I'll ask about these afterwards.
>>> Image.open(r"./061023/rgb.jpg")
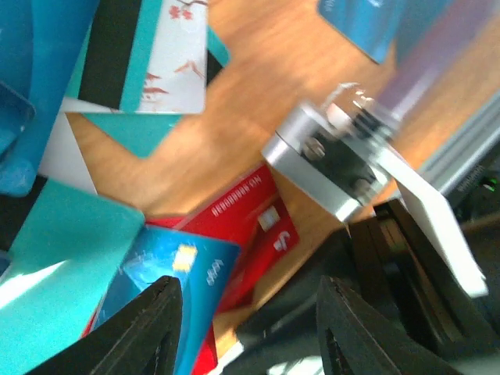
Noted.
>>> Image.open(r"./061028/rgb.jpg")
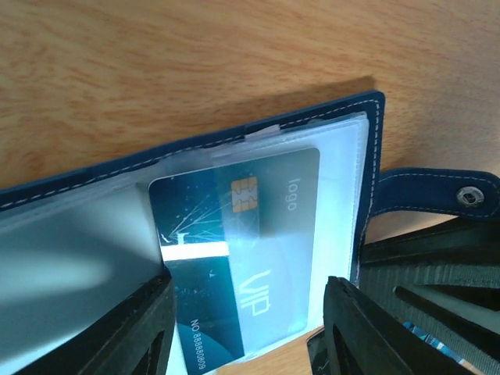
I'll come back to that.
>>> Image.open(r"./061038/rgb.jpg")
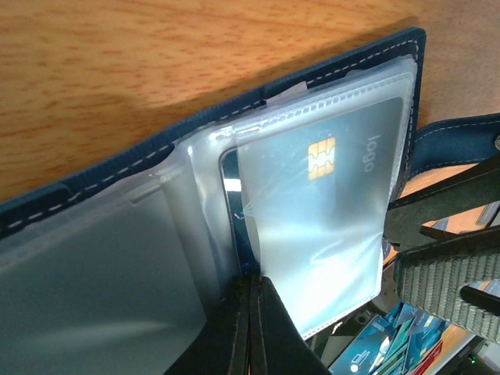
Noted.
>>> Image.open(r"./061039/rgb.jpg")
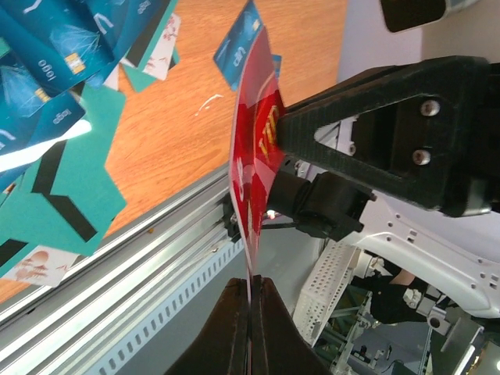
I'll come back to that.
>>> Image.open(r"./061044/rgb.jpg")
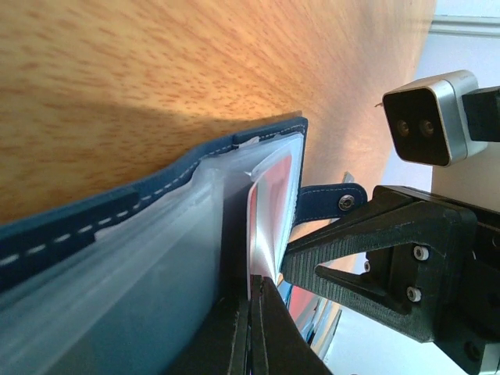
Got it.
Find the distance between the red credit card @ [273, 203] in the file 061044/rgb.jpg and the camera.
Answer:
about 4.2 inches
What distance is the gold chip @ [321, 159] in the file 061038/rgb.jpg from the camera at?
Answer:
about 3.2 inches
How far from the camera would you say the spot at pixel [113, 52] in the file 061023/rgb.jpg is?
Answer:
about 3.7 inches
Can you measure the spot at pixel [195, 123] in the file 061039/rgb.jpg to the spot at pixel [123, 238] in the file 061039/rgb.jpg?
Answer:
about 5.3 inches
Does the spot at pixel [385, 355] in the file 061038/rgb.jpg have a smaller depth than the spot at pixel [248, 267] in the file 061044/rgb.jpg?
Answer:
no
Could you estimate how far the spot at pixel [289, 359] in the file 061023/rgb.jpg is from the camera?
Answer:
about 4.7 inches
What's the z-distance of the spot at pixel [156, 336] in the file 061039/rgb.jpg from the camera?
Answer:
about 14.6 inches
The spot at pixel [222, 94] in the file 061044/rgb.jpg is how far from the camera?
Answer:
about 3.1 inches
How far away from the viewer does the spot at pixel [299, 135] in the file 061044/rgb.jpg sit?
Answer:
about 5.0 inches
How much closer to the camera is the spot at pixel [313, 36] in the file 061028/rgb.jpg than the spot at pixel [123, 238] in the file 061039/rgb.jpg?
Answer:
7.8 inches
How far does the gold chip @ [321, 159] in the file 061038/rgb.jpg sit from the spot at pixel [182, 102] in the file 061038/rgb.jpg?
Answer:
about 1.5 inches
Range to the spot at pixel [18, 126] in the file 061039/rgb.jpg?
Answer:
about 7.2 inches
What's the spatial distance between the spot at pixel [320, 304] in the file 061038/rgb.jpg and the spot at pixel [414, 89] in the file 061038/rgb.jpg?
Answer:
about 3.2 inches
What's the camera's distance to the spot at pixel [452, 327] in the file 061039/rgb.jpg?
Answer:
about 29.6 inches
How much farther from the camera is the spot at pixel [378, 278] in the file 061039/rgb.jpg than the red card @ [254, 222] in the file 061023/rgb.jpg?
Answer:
47.8 inches
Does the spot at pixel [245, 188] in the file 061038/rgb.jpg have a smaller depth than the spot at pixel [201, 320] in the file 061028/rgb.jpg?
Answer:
yes
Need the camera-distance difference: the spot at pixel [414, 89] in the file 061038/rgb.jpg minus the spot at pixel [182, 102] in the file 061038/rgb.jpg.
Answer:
about 1.3 inches
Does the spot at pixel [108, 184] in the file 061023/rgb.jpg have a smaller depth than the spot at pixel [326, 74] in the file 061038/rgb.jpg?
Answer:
no
